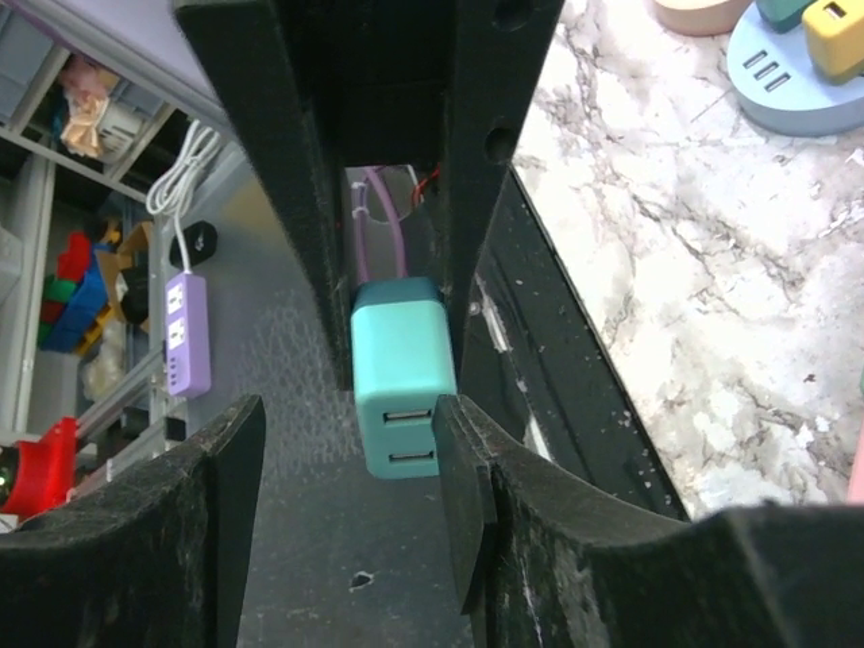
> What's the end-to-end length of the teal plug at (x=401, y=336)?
5.6 centimeters
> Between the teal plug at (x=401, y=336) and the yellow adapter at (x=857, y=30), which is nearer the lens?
the teal plug
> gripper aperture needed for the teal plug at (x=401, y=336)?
2.6 centimeters
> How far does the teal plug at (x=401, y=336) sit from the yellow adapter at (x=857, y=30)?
30.9 centimeters
